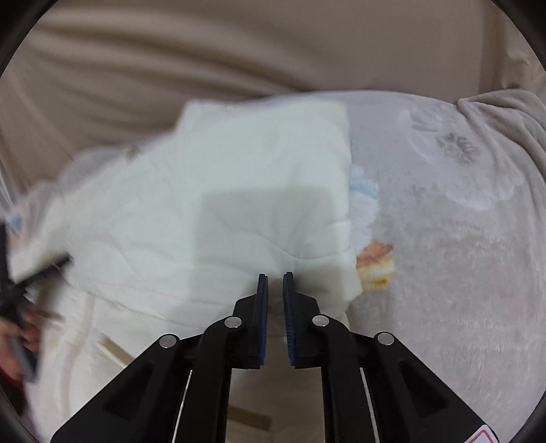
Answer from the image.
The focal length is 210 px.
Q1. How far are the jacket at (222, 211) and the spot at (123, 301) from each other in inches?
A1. 5.0 in

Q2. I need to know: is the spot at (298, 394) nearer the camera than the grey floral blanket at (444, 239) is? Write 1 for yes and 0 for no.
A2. 1

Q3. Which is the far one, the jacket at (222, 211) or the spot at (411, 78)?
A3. the spot at (411, 78)

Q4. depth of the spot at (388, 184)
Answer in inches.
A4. 6.7 in

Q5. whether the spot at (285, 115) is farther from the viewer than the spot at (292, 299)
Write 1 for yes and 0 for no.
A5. 1

